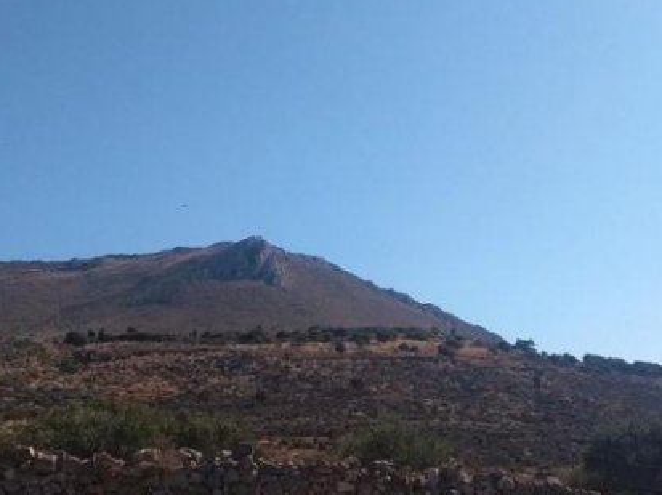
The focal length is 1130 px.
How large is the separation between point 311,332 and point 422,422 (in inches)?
1099

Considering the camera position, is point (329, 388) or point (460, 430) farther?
point (329, 388)

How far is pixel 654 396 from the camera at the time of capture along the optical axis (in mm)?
50635

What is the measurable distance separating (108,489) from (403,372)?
108 feet

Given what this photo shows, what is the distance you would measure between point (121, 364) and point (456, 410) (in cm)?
1572

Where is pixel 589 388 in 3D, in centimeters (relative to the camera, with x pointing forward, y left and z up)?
(5119, -1157, -632)

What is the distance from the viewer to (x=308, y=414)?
36.9 metres

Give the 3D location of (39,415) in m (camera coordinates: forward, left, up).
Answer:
(30.95, 7.95, -4.59)

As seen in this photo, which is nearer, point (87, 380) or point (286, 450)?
point (286, 450)

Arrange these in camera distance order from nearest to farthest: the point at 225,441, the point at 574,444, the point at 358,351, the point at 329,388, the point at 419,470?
the point at 419,470 < the point at 225,441 < the point at 574,444 < the point at 329,388 < the point at 358,351

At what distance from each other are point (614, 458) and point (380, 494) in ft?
36.7

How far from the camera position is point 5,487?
1633 centimetres

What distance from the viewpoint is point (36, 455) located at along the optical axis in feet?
54.3

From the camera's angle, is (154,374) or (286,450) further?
(154,374)

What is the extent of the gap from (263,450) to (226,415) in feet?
34.0

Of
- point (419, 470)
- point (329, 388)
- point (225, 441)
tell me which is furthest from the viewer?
point (329, 388)

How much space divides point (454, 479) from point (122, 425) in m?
7.31

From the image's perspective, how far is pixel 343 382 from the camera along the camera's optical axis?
4511 centimetres

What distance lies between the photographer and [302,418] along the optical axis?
35300 mm

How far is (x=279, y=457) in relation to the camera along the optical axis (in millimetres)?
22922

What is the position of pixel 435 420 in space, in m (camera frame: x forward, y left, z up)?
(38.06, -3.47, -5.77)

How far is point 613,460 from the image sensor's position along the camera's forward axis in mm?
26984

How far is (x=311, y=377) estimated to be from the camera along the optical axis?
45963 millimetres
